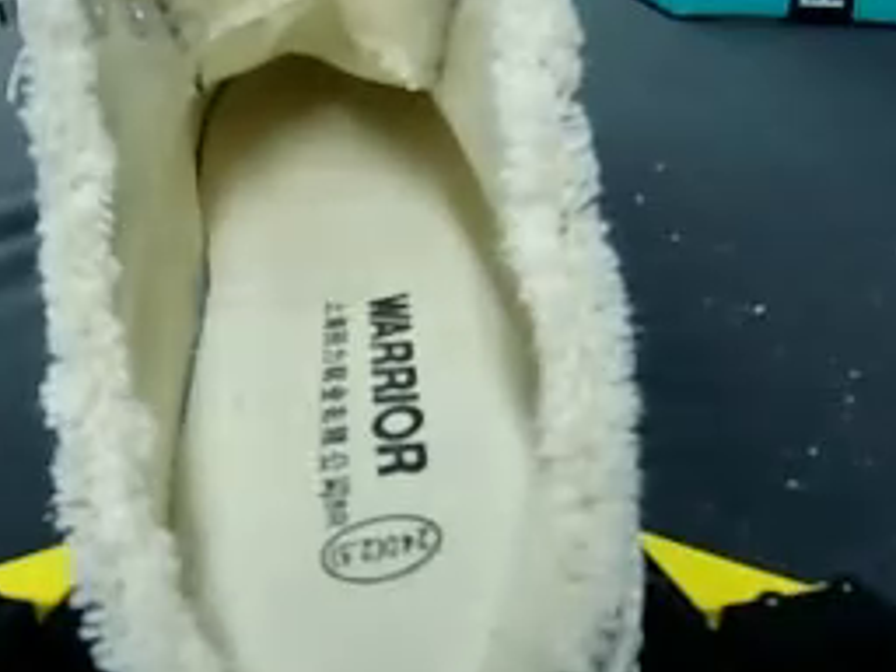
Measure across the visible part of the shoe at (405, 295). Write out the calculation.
True size ≈ 6.8 cm
Opposite edges: (48, 322), (621, 280)
Size in the image = √((621 − 48)² + (322 − 280)²) = 575 px
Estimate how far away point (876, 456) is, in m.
0.13
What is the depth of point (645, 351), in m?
0.16
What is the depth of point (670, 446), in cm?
13.7
